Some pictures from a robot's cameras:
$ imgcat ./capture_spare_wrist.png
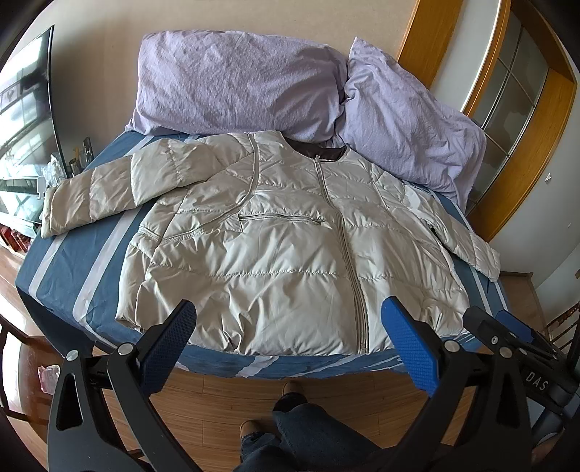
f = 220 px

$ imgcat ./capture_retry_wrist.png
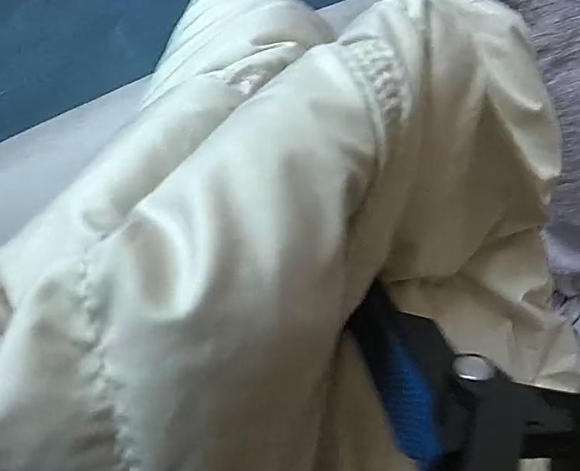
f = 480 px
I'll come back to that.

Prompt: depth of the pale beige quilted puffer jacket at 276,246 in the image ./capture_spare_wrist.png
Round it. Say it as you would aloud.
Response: Twenty-eight centimetres

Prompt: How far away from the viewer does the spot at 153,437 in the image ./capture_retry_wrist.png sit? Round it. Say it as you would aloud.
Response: Five centimetres

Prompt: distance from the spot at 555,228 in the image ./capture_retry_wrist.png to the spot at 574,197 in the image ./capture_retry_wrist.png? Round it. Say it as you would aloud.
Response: Five centimetres

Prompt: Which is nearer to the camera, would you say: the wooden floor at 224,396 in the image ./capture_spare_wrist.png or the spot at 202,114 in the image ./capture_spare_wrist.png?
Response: The spot at 202,114 in the image ./capture_spare_wrist.png

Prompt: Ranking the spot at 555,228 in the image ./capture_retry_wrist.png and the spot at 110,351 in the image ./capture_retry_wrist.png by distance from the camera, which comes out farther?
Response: The spot at 555,228 in the image ./capture_retry_wrist.png

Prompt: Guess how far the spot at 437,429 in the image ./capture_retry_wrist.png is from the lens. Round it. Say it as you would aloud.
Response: Seven centimetres

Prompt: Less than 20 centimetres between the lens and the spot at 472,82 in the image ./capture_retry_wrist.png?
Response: Yes

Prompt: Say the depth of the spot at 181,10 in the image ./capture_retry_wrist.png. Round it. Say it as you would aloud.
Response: Fifteen centimetres

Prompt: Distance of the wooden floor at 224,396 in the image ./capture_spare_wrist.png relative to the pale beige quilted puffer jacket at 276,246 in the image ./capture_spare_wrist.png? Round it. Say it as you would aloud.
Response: Eighty-three centimetres

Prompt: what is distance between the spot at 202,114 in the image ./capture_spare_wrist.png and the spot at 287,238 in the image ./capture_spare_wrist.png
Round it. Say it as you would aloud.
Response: Forty-five centimetres

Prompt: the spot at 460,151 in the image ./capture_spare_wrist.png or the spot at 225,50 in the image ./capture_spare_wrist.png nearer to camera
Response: The spot at 225,50 in the image ./capture_spare_wrist.png

